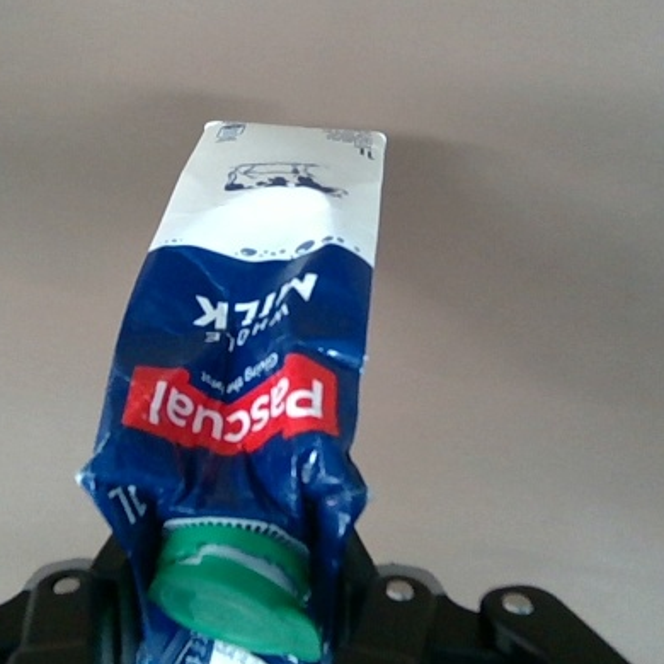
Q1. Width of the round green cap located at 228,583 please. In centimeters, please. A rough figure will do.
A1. I'd estimate 3cm.

